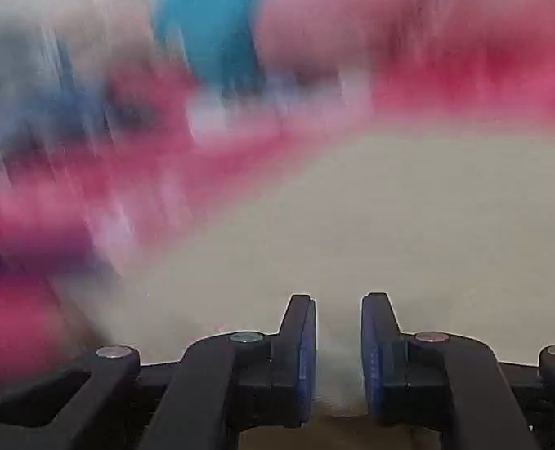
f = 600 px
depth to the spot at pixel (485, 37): 23 inches
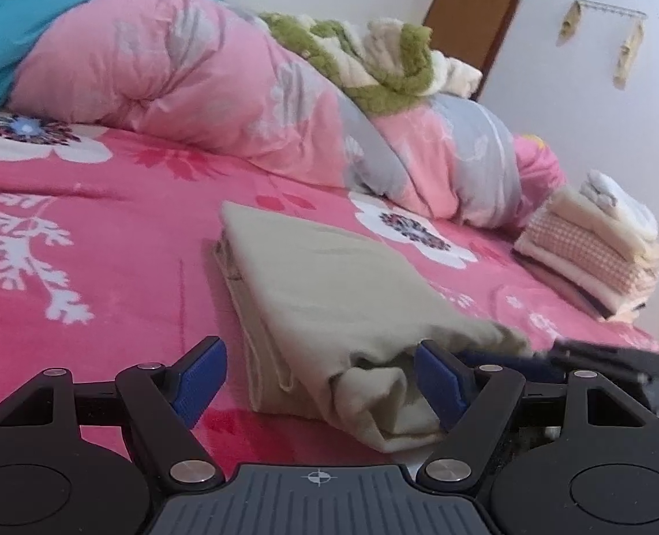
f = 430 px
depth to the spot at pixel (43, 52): 15 inches
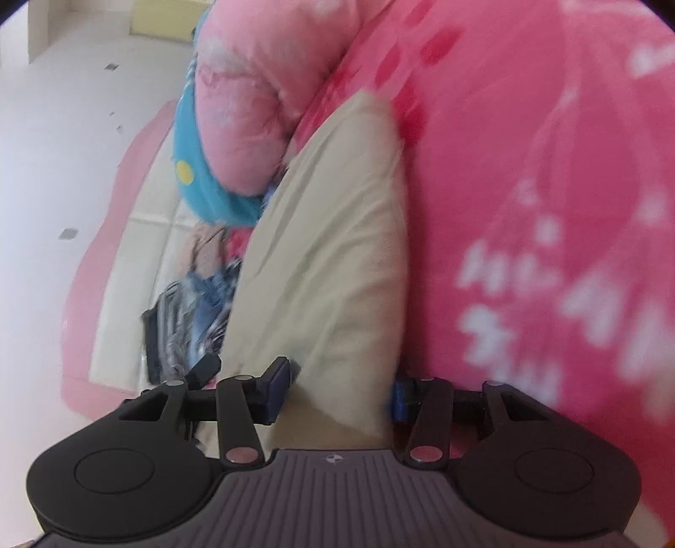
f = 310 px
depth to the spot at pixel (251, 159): 19 inches
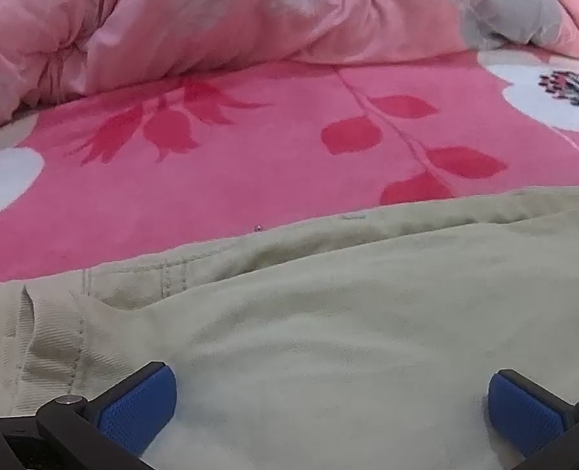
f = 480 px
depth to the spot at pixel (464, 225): 8 inches
